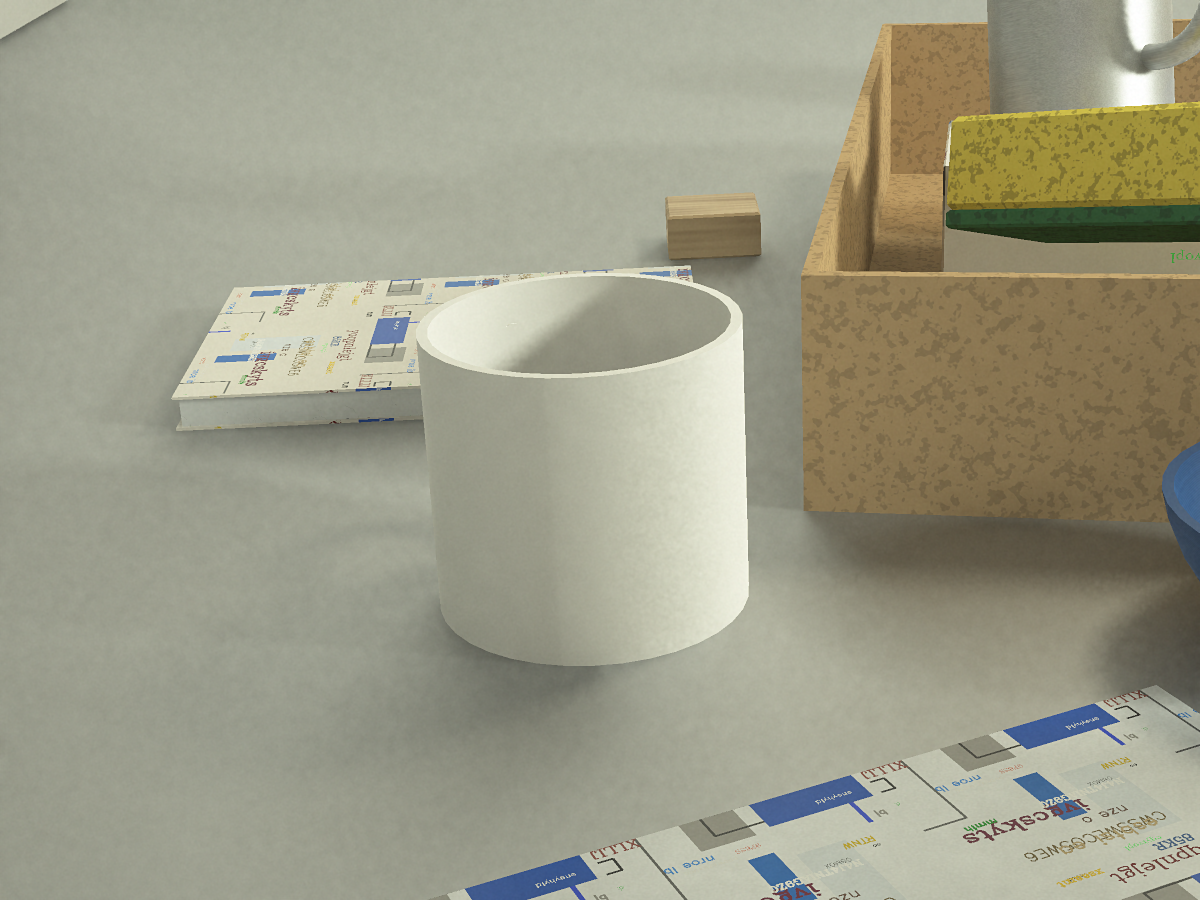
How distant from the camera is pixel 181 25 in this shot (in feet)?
4.844

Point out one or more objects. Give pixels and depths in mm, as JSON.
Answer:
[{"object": "block", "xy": [713, 226], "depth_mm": 839}]

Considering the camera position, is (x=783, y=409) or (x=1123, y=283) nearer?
(x=1123, y=283)

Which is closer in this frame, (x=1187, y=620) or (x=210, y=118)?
(x=1187, y=620)

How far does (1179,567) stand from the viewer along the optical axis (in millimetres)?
547

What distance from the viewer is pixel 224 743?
1.586ft

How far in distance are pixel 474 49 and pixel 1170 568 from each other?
87.2cm

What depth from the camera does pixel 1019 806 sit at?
0.439 metres

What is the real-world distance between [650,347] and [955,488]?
0.337 ft

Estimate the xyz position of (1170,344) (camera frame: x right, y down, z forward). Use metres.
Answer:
(0.162, -0.030, 0.554)

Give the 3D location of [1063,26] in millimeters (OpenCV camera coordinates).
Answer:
(176, -161, 740)

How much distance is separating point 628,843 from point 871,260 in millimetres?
435

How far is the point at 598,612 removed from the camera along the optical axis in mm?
505

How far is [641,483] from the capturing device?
0.494m

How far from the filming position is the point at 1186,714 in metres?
0.473

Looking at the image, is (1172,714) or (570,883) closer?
(570,883)

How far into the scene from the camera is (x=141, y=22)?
4.916ft

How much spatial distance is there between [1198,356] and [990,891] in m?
0.206
